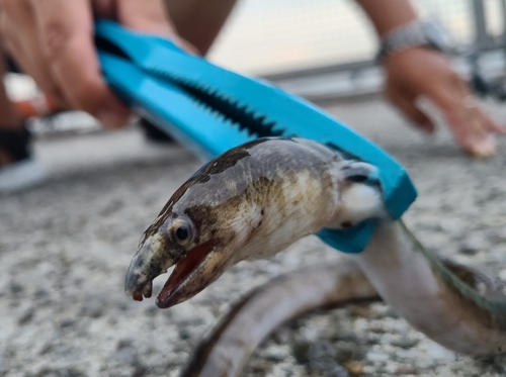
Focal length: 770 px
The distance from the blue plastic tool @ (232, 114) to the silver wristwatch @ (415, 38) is 31 cm.
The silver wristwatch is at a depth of 58 cm.
